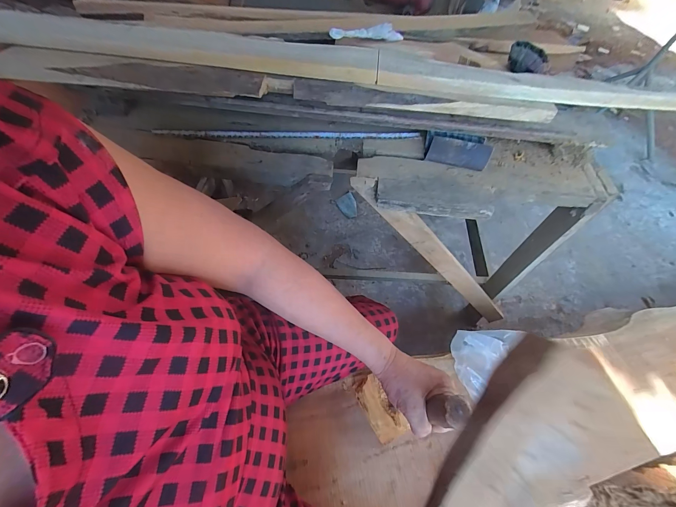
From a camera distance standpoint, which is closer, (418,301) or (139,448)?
(139,448)

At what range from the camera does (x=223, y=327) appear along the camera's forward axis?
0.233 m

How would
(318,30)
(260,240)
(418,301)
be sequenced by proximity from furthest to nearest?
(418,301) > (318,30) > (260,240)

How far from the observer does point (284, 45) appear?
46.1 cm

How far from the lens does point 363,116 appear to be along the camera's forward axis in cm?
48.8

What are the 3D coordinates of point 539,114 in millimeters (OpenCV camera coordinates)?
(297, -205, 431)

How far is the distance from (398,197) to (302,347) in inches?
11.18

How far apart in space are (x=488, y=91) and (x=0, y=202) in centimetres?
52.7

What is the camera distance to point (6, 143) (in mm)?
128

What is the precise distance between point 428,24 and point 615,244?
53.28 inches

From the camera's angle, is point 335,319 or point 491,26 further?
point 491,26

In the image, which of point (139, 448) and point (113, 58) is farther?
point (113, 58)

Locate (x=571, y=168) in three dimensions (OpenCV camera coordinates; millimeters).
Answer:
(431, -157, 539)

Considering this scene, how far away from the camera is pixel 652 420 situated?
0.625 metres

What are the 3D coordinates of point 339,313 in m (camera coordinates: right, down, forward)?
(0.001, 0.069, 0.334)

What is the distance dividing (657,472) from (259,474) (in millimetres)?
859

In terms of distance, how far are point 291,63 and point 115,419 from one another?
475 mm

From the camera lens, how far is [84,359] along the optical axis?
14.7 cm

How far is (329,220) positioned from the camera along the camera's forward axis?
1256 mm

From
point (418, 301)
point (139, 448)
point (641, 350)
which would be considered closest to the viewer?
point (139, 448)

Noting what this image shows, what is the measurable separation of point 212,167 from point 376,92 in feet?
0.959

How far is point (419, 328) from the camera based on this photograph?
1024 mm

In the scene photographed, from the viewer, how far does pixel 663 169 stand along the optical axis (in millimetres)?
1703
